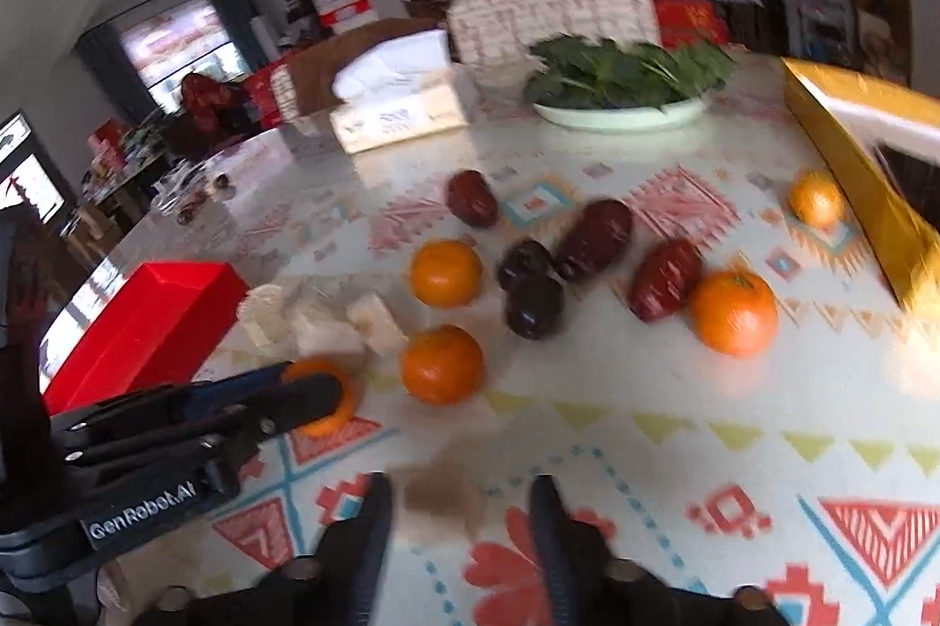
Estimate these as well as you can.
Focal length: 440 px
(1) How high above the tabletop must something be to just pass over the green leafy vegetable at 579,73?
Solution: Approx. 5.9 centimeters.
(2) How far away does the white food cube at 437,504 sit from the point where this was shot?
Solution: Approx. 15.9 centimeters.
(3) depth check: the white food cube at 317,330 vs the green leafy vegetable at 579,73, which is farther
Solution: The green leafy vegetable.
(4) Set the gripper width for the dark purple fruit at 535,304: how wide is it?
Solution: Approx. 2.4 centimeters.
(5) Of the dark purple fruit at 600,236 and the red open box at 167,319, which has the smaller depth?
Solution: The dark purple fruit.
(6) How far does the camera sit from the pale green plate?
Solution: Approx. 27.2 centimeters.
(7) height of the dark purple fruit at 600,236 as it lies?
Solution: Approx. 2.8 centimeters.
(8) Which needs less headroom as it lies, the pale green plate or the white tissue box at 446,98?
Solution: The pale green plate.
